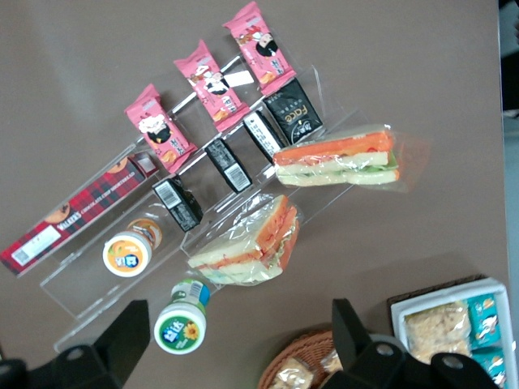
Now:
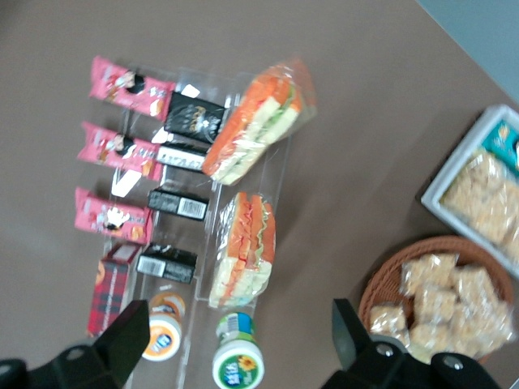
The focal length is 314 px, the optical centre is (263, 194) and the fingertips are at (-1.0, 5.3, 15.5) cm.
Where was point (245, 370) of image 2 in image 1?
[185, 336]
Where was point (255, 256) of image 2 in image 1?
[274, 256]
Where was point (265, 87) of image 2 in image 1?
[386, 143]
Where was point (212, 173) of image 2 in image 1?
[280, 164]
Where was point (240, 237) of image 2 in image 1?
[270, 233]
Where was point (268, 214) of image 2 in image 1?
[294, 229]
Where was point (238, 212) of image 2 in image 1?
[276, 211]
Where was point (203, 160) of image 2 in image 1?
[278, 149]
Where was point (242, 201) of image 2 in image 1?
[283, 204]
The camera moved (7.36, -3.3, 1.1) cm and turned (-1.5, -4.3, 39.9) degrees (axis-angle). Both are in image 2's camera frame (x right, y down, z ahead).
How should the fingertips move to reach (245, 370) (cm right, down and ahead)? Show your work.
In image 1: (185, 336)
Lens distortion: small
Without the rotation = (185, 336) rotated by (1.5, 4.3, -39.9) degrees = (313, 335)
Disparity in x = 313 - 245 = 68 px
Pixels from centre = 313 - 263 = 50 px
Depth = (focal length · move right - pixels from centre · move ahead) / disparity = (314 · 7.36 - 50 · 1.1) / 68 = (2311.04 - 55) / 68 = 2256.04 / 68 = 33.2 cm
Right of the camera ≈ -1.9 cm
Down from the camera ≈ 18.8 cm
From the fingertips = (right, down, depth) - fingertips = (-1.9, 18.8, 33.2) - (-1.0, 5.3, 15.5) = (-0.9, 13.5, 17.7) cm
Between the fingers? no
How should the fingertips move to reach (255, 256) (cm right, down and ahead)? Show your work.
In image 1: (274, 256)
Lens distortion: small
Without the rotation = (274, 256) rotated by (1.5, 4.3, -39.9) degrees = (331, 219)
Disparity in x = 331 - 255 = 76 px
Pixels from centre = 331 - 263 = 68 px
Depth = (focal length · move right - pixels from centre · move ahead) / disparity = (314 · 7.36 - 68 · 1.1) / 76 = (2311.04 - 74.8) / 76 = 2236.24 / 76 = 29.4 cm
Right of the camera = (x - centre x) · depth / focal length = (255 - 263) · 29.4 / 314 = -0.7 cm
Down from the camera = (y - centre y) · depth / focal length = (256 - 194) · 29.4 / 314 = 5.8 cm
From the fingertips = (right, down, depth) - fingertips = (-0.7, 5.8, 29.4) - (-1.0, 5.3, 15.5) = (0.3, 0.5, 13.9) cm
Between the fingers? no
